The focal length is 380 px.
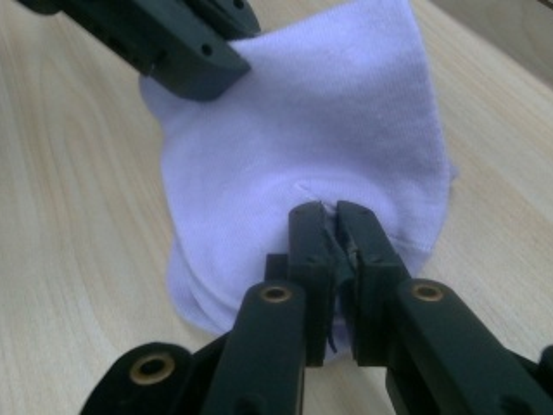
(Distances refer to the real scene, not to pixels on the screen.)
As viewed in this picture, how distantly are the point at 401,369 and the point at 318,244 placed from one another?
2.7 cm

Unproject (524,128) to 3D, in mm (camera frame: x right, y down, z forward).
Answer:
(89, -28, 130)

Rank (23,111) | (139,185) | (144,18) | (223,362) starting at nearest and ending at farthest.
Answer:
(223,362), (144,18), (139,185), (23,111)

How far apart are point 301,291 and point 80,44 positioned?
0.195 metres

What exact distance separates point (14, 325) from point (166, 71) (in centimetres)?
11.2

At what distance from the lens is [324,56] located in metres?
0.076

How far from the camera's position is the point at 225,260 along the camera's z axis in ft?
0.319

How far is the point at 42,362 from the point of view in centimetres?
13.0

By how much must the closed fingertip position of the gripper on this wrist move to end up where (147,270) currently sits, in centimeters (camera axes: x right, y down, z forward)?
(-6.0, 1.4, 2.5)

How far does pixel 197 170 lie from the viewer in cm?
10.2

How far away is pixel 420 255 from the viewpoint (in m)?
0.094

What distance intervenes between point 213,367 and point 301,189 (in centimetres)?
4.8

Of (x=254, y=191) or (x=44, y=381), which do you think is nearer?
(x=254, y=191)

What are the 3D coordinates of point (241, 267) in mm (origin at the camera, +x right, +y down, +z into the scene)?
(-9, 15, 96)

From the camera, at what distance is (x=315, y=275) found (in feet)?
0.233

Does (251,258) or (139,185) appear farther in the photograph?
(139,185)

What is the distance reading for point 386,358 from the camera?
0.237ft

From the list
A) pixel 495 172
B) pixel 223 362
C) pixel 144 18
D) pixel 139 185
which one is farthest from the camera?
pixel 139 185

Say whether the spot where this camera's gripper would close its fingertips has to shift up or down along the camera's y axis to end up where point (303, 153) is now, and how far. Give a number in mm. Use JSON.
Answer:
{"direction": "up", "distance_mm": 22}

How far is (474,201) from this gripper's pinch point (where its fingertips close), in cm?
5.5

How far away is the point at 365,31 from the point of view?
0.240 ft

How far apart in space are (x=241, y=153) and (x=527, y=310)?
95mm

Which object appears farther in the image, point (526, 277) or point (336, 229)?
point (526, 277)

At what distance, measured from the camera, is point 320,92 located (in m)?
0.079

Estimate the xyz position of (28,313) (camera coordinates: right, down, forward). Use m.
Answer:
(-0.089, 0.038, 0.138)

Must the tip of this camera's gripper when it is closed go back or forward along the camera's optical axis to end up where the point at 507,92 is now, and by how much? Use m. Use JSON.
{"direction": "forward", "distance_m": 0.025}

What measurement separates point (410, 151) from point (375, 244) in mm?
24
